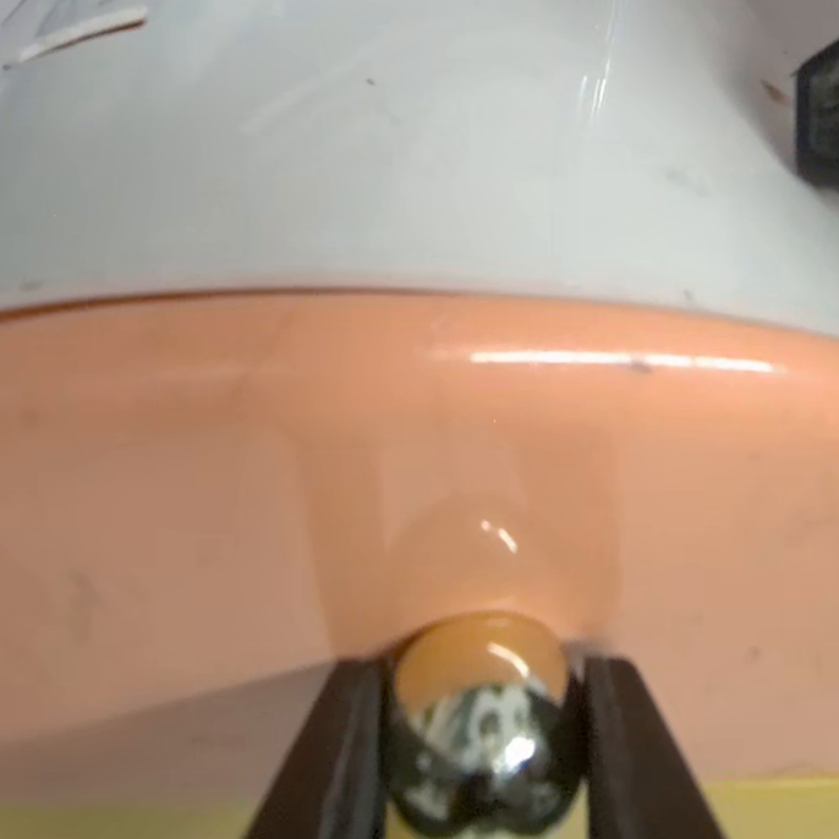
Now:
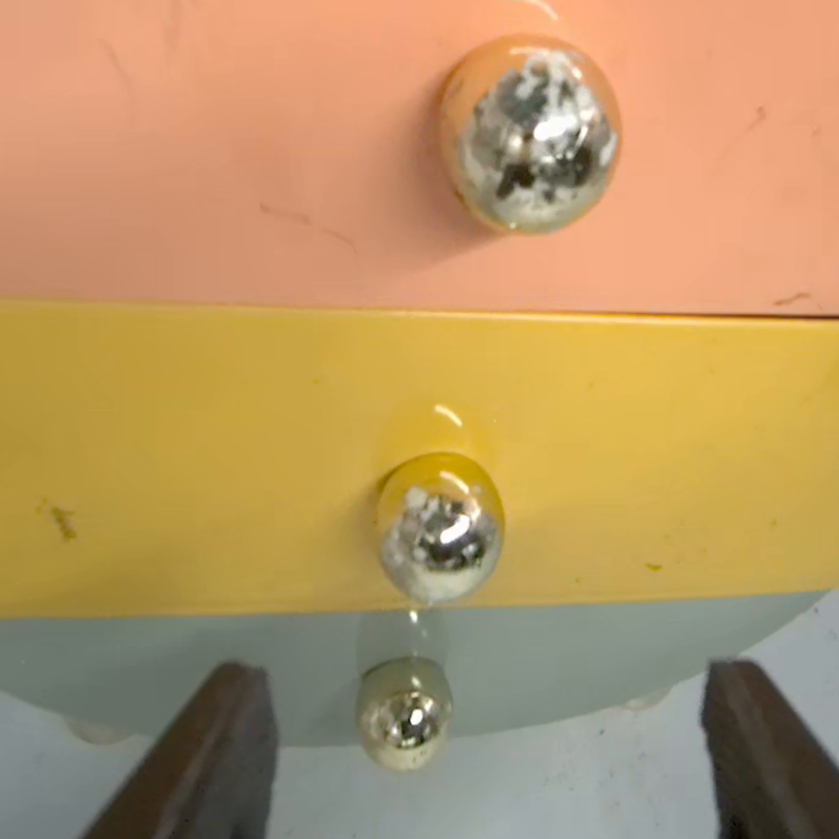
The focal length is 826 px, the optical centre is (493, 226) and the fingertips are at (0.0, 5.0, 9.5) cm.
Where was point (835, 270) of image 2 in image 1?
out of view
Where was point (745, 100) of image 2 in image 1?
[739, 644]
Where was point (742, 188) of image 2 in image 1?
[737, 699]
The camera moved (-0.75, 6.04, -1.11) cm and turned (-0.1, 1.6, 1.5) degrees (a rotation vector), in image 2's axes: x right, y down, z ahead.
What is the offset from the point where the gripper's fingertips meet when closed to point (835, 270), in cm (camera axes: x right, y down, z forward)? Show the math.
Same point in image 1: out of view, so can't triangulate
Estimated depth ≈ 12.7 cm
Right of the camera = (x − centre x) × depth ÷ focal length = (835 − 493) × 12.7 ÷ 826 = 5.3 cm
Down from the camera = (y − centre y) × depth ÷ focal length = (270 − 226) × 12.7 ÷ 826 = 0.7 cm
Offset = (right, down, depth) − fingertips = (5.3, 0.7, 12.7) − (0.0, 5.0, 9.5) = (5.3, -4.3, 3.2) cm
Would closing now pinch that exact spot? no
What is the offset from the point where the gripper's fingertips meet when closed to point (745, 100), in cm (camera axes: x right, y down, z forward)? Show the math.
Same point in image 1: (739, 644)
Lens distortion: small
Without the rotation = (739, 644) rotated by (0.1, -1.6, -1.5) degrees = (725, 633)
Shift in y = 633 − 100 = 533 px
Pixels from centre = 633 − 226 = 407 px
Depth = (focal length × move down − pixels from centre × move ahead) ÷ shift = (826 × 6.04 − 407 × (-1.11)) ÷ 533 = (4989.04 − (-451.77)) ÷ 533 = 5440.81 ÷ 533 = 10.2 cm
Right of the camera = (x − centre x) × depth ÷ focal length = (745 − 493) × 10.2 ÷ 826 = 3.1 cm
Down from the camera = (y − centre y) × depth ÷ focal length = (100 − 226) × 10.2 ÷ 826 = -1.6 cm
Offset = (right, down, depth) − fingertips = (3.1, -1.6, 10.2) − (0.0, 5.0, 9.5) = (3.1, -6.6, 0.7) cm
Would closing now pinch that exact spot? no
